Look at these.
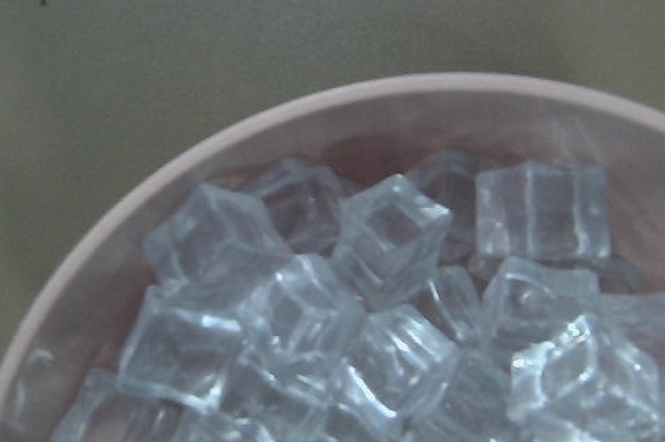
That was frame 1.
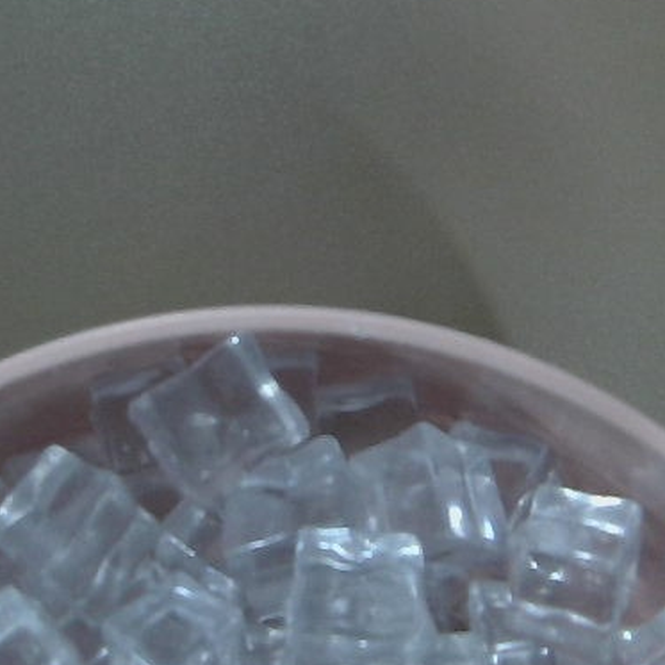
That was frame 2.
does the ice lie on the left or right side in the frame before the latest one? Right
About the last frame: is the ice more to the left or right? Left
